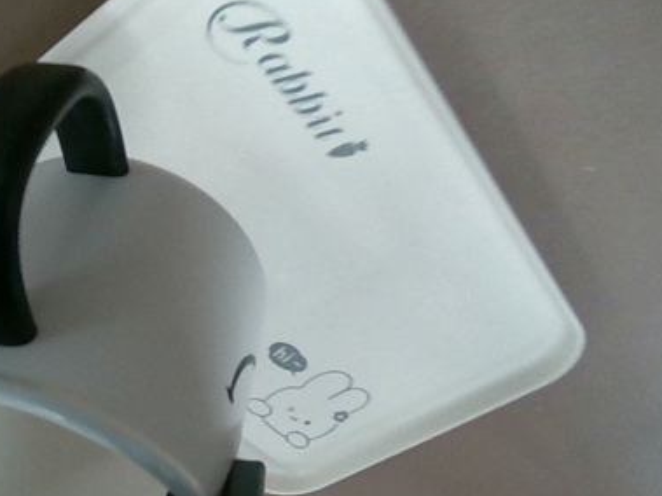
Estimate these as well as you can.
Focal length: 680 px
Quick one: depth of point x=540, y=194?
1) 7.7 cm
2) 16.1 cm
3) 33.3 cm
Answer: 3
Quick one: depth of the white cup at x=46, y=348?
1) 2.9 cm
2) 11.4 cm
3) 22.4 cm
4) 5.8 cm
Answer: 2
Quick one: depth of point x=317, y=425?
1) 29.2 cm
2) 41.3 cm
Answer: 2
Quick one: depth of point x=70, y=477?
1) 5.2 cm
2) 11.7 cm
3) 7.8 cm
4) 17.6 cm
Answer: 4
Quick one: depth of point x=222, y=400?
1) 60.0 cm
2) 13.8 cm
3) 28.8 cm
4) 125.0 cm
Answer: 2
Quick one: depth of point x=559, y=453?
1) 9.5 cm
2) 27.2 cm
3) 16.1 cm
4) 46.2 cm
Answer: 4
